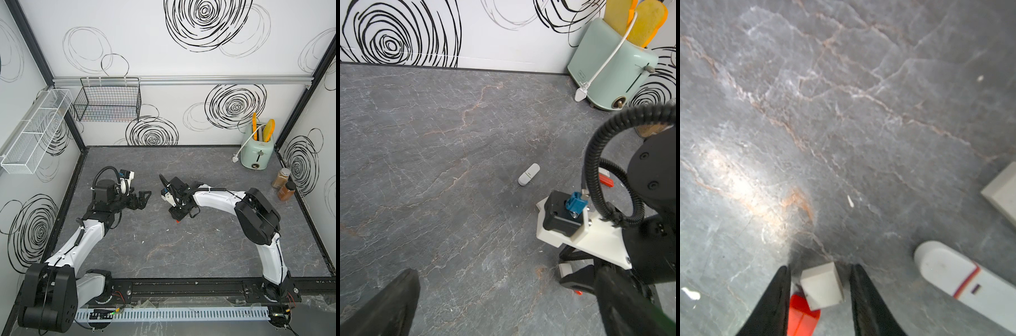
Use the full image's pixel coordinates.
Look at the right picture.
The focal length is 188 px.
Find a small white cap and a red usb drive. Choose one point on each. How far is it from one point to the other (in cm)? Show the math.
Small white cap: at (820, 286), depth ≈ 9.2 cm
Red usb drive: at (803, 316), depth ≈ 9.6 cm
Offset across the image ≈ 1.9 cm
Depth offset = 9.6 − 9.2 = 0.4 cm
Total distance = √(offset across the image² + depth offset²) = √(1.9² + 0.4²) = 1.9 cm
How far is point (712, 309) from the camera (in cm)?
10.9
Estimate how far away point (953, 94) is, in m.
0.078
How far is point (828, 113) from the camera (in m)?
0.084
